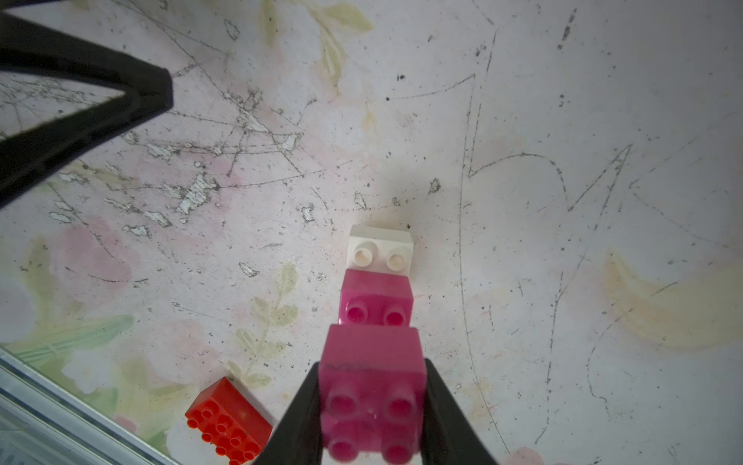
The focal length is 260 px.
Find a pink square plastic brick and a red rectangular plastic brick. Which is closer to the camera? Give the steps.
Pink square plastic brick: at (372, 364), depth ~ 7.7 cm
Red rectangular plastic brick: at (233, 427), depth ~ 21.0 cm
Depths: 7.7 < 21.0
Closer to the camera: pink square plastic brick
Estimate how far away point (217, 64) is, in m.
0.160
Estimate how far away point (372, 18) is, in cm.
15.1
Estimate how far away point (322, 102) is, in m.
0.164
